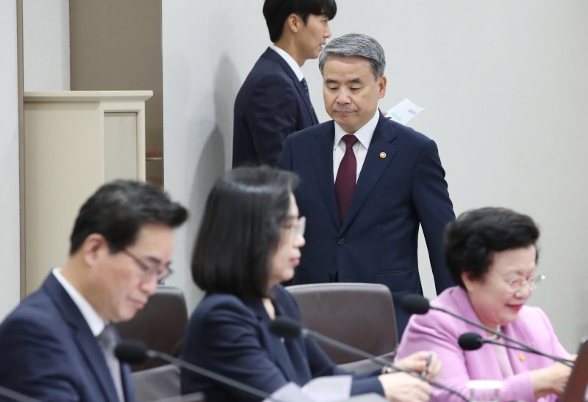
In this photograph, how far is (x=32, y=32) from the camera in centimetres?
812

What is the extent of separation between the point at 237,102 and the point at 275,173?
13.5ft

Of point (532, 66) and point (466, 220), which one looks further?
point (532, 66)

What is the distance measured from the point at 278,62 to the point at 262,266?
4353mm

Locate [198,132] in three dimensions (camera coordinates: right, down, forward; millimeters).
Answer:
(-425, -305, 9297)

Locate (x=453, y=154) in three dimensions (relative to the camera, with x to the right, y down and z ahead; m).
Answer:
(0.95, -0.28, 12.37)

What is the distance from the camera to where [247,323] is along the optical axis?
4445mm

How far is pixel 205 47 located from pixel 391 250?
269cm

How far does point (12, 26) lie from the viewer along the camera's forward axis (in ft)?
23.1

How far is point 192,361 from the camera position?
444 centimetres

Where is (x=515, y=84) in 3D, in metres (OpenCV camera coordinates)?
(1.37, -0.72, 12.84)

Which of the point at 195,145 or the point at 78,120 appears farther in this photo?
the point at 195,145

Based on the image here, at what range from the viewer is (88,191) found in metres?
7.42

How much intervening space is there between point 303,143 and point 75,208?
2.89 ft

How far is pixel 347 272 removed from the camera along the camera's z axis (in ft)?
22.7

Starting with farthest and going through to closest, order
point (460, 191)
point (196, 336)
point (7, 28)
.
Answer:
point (460, 191) > point (7, 28) > point (196, 336)

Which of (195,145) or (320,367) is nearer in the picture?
(320,367)

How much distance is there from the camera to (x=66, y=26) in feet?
27.9

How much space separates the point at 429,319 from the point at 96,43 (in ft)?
12.0

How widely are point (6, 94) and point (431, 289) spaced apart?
220 inches

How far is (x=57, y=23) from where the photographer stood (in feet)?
27.6

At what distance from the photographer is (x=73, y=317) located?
12.7 ft

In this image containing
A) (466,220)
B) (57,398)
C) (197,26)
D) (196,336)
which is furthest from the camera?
(197,26)
